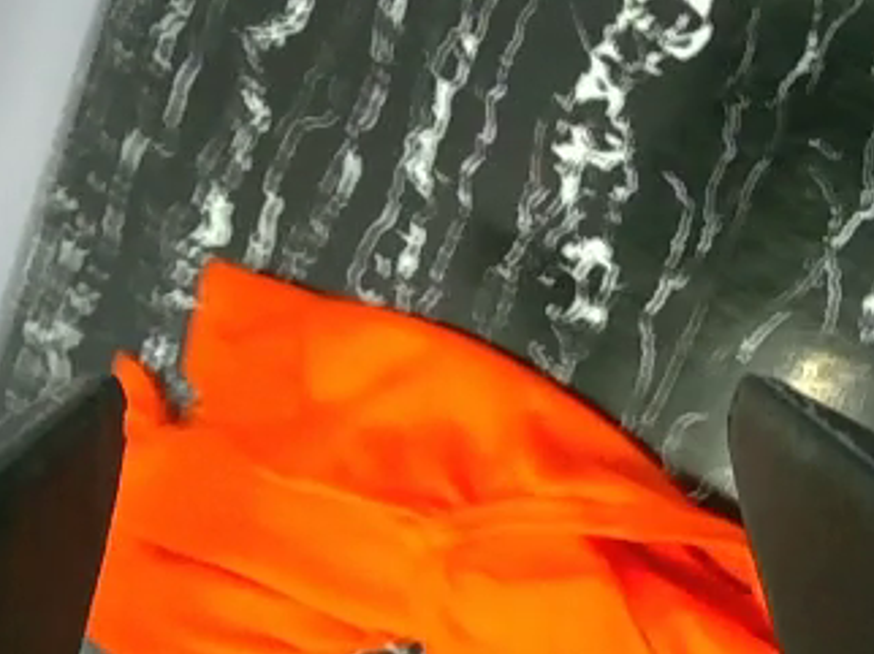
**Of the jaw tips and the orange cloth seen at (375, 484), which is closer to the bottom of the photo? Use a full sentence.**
The orange cloth seen at (375, 484) is nearer the bottom of the photo than the jaw tips.

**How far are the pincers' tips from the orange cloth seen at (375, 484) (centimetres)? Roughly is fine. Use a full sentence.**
The orange cloth seen at (375, 484) is located 41 centimetres from the end effector's fingertips.

